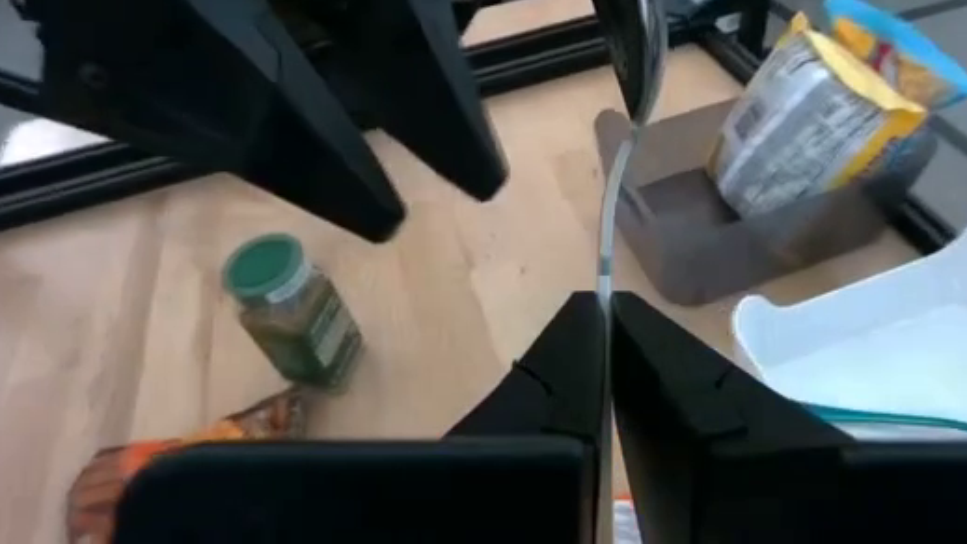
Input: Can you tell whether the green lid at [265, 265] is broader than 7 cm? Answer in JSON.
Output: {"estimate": false}
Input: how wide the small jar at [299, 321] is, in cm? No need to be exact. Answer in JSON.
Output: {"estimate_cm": 5}
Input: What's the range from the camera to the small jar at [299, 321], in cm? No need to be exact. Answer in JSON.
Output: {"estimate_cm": 33}
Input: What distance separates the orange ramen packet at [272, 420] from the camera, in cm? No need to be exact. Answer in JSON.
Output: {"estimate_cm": 36}
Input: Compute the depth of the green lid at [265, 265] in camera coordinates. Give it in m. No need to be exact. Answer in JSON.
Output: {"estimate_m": 0.32}
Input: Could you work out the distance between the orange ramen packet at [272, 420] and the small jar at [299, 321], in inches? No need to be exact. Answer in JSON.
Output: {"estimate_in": 3}
